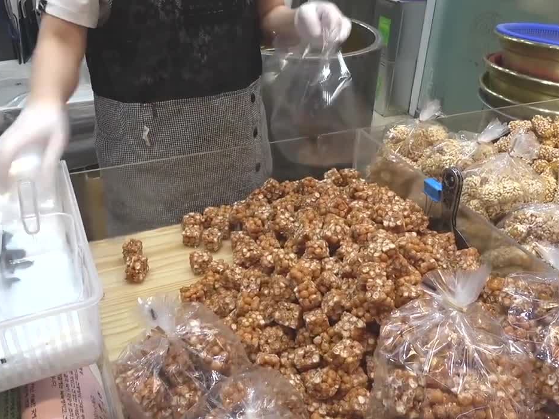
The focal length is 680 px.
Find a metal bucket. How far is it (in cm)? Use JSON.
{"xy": [345, 108], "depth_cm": 193.3}
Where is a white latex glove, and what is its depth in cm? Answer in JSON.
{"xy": [31, 140], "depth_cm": 107.9}
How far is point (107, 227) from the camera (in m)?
1.370
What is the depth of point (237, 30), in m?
1.468
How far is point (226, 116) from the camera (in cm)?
155.3
